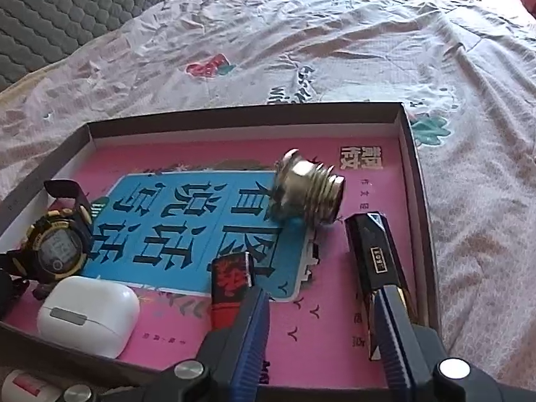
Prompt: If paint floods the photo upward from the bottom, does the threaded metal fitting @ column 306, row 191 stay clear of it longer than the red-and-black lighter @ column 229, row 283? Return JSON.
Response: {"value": "yes"}

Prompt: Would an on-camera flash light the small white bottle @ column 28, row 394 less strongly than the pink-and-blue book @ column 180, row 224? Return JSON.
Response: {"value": "no"}

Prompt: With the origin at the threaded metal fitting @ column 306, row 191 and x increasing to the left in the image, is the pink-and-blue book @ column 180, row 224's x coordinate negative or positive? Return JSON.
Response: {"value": "positive"}

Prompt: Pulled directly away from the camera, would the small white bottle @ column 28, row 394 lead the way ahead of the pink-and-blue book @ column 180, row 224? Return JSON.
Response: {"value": "no"}

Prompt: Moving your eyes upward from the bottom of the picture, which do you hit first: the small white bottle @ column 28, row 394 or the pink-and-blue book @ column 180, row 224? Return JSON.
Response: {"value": "the small white bottle"}

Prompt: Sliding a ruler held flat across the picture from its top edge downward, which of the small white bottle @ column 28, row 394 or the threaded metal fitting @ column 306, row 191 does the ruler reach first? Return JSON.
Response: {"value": "the threaded metal fitting"}

